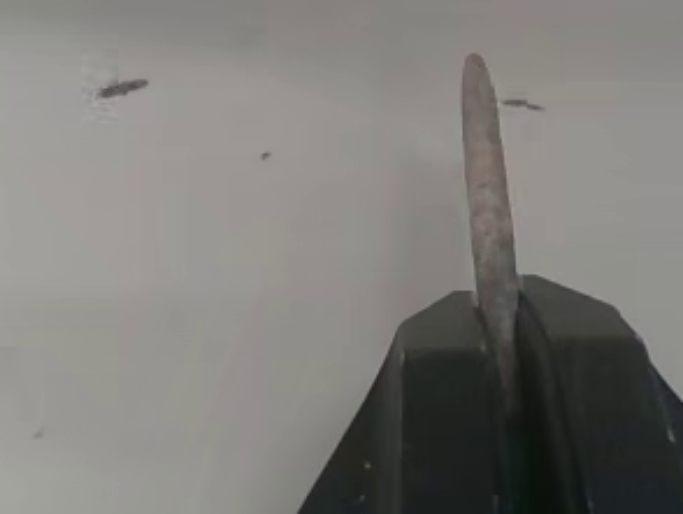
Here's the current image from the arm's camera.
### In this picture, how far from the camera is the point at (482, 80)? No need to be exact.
13 cm

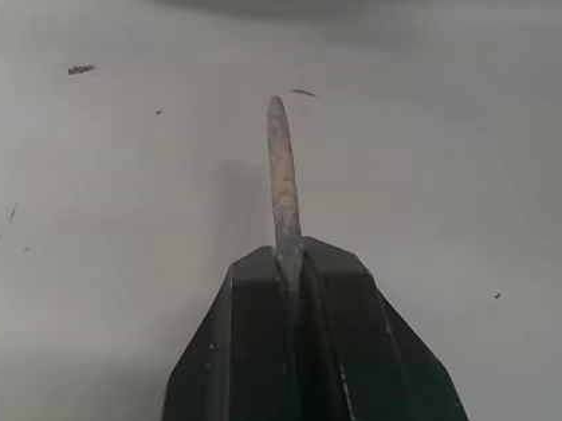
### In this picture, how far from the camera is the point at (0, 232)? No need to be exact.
12 cm

